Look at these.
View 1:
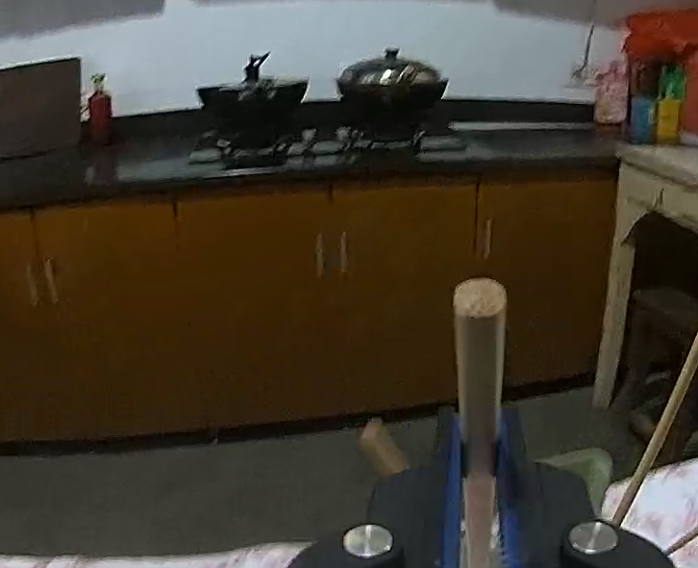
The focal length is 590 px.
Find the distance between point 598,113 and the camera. 1.94 metres.
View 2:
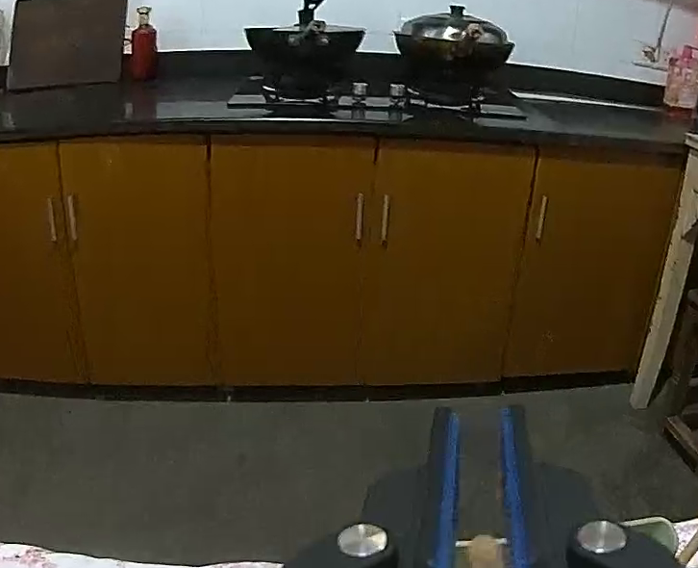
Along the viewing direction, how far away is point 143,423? 1.49 metres.
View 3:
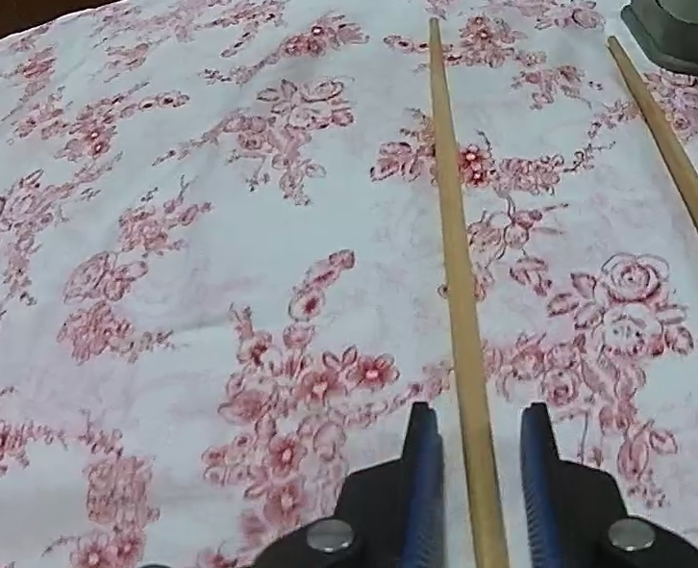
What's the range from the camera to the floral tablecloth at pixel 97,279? 0.18 metres.
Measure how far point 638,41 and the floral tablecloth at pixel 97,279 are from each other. 0.24 metres.
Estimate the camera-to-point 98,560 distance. 0.12 metres.
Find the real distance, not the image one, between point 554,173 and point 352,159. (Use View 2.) 0.48 metres.
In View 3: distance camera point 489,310 0.15 metres.
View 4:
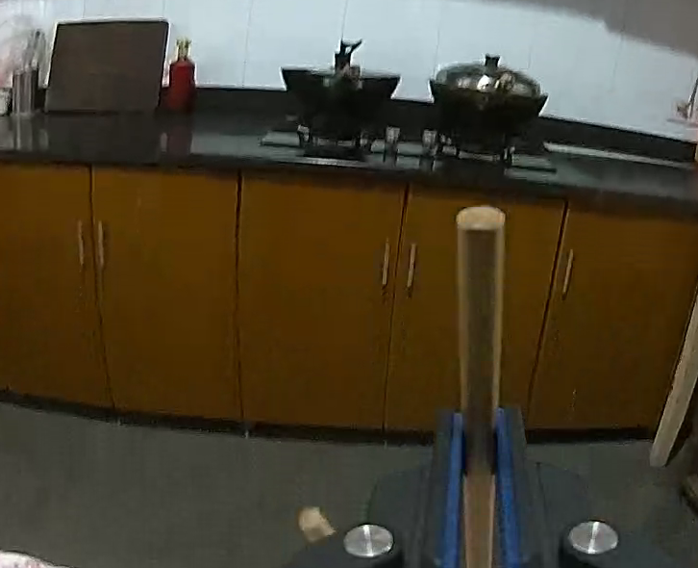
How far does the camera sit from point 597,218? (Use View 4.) 1.31 metres.
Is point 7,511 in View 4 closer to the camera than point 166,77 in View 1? Yes.
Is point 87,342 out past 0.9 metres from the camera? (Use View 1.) Yes.
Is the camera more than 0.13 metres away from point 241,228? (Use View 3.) Yes.
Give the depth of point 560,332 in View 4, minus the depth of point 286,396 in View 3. 1.29 metres.
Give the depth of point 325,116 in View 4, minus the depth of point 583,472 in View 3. 1.38 metres.
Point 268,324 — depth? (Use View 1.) 1.52 metres.
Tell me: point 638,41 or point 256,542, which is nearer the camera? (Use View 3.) Point 256,542.
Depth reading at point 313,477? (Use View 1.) 1.49 metres.
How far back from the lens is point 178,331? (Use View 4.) 1.46 metres.
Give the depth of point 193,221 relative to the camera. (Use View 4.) 1.35 metres.
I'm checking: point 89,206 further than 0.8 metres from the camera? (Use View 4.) Yes.
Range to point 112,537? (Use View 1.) 1.28 metres.
